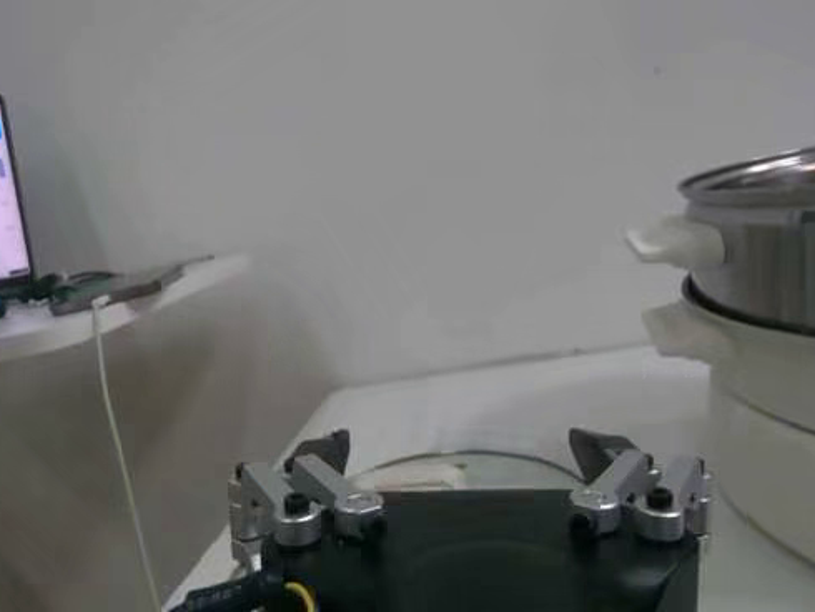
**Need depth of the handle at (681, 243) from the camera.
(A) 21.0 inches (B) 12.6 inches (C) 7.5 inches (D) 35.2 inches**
B

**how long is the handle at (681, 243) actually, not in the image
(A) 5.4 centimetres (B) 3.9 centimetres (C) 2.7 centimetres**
A

